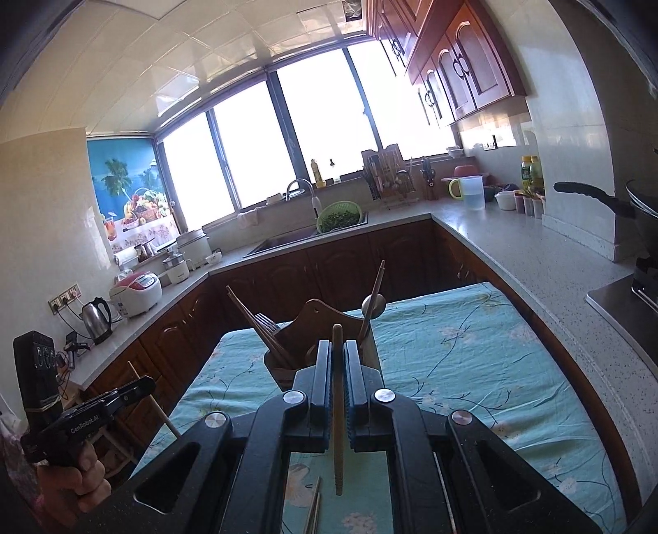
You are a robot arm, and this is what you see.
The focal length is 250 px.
**Question:** what is distance between the spot at 279,148 and the spot at 463,407
Give it in mm.
**Answer:** ~2222 millimetres

**Question:** The spot at 142,169 — depth? Give it in mm.
**Answer:** ~1566 millimetres

**Question:** Compute the depth of the stone counter at 514,247 in camera coordinates. Give it in mm.
**Answer:** ~548 millimetres

